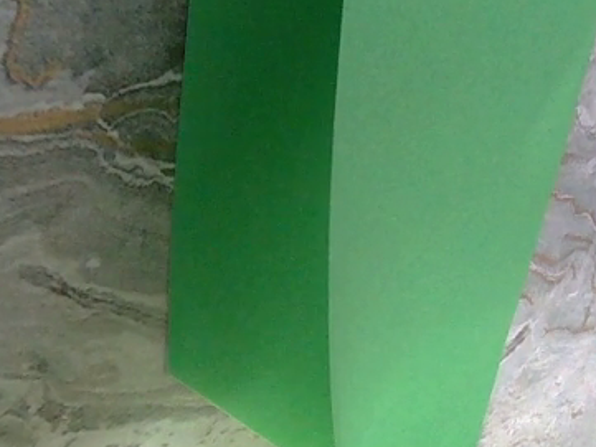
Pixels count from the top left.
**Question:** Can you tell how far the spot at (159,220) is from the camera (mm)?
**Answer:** 89 mm

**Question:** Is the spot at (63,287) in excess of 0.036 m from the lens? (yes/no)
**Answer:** Yes

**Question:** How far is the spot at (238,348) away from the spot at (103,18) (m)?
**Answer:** 0.045 m

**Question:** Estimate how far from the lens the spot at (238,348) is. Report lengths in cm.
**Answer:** 8.9 cm

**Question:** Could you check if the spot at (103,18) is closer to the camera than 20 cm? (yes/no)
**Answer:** Yes

